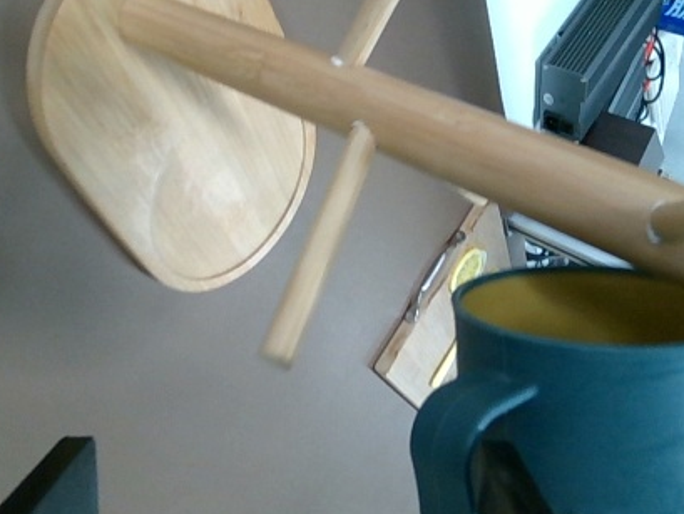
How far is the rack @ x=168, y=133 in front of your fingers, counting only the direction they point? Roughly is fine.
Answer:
16 cm
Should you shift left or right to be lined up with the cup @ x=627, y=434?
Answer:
right
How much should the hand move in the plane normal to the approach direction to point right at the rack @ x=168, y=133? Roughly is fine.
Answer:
left 7 cm, up 8 cm
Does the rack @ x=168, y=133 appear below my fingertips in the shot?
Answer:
no
